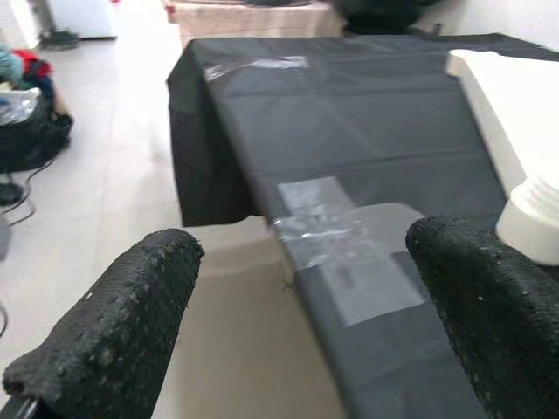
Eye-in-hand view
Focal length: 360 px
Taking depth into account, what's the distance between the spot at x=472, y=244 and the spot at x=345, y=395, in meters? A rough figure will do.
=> Somewhere around 0.15 meters.
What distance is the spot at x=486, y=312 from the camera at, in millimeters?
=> I'd say 69 millimeters.
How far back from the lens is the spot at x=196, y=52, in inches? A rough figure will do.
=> Roughly 27 inches.
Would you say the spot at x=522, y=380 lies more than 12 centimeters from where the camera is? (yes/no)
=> no
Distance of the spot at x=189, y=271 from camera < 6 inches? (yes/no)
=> yes
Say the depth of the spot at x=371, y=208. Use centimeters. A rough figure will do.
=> Around 31 centimeters.
